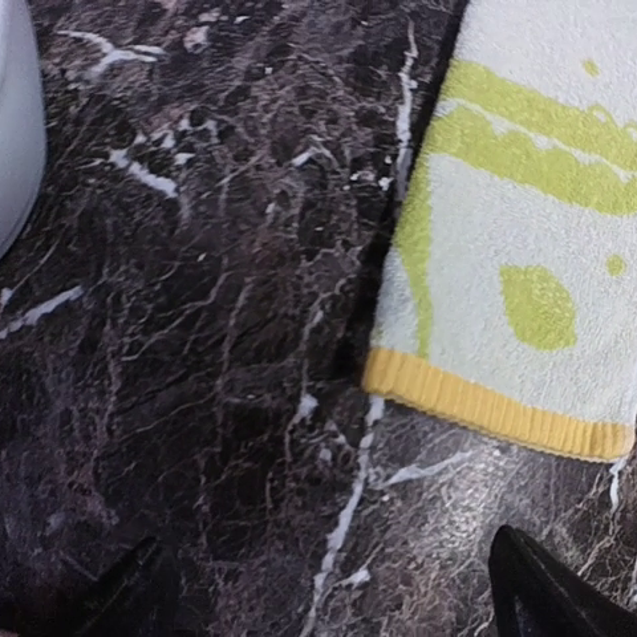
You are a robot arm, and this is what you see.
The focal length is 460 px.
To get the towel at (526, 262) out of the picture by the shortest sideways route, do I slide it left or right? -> right
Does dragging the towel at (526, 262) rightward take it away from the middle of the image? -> yes
